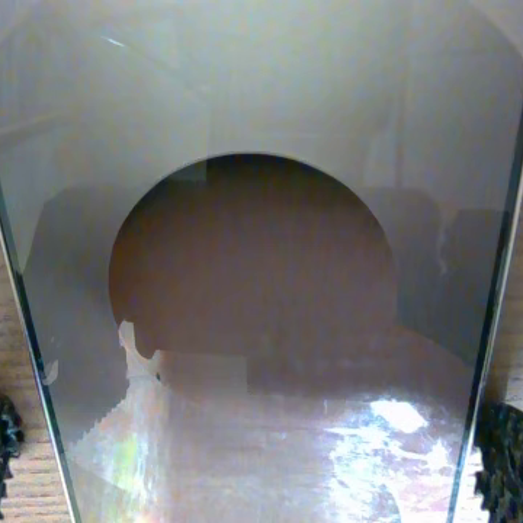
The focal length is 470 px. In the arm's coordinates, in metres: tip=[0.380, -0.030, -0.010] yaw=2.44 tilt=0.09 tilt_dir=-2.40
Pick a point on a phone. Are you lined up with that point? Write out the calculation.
Phone: pixel (254, 154)
Spot straight below the gripper: (252, 429)
Gap right in the picture ≈ 0.000 m
Gap up in the picture ≈ 0.055 m
Picture right, in the arm's axes = (cos(yaw), sin(yaw)) = (cos(2.44), sin(2.44)) = (-0.764, 0.645)
Picture up, in the arm's axes = (-sin(yaw), cos(yaw)) = (-0.645, -0.764)
Move = gap right × picture right + gap up × picture up = 0.000 × (-0.764, 0.645) + 0.055 × (-0.645, -0.764) = (-0.035, -0.042) m
Target = tip + move = (0.380, -0.030) + (-0.035, -0.042) = (0.345, -0.072) m
Length of the move = √((-0.035)² + (-0.042)²) = 0.055 m
Lined up (within 0.02 m)? 0.055 ≥ 0.02, so no
